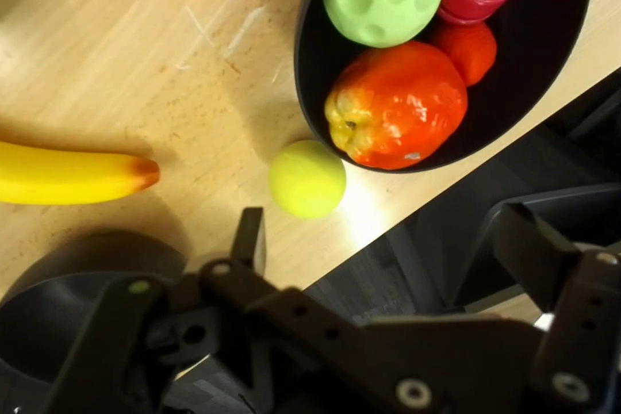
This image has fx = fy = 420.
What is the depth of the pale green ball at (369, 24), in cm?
23.4
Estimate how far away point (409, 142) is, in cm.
24.5
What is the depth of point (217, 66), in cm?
27.9
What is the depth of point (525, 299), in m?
0.964
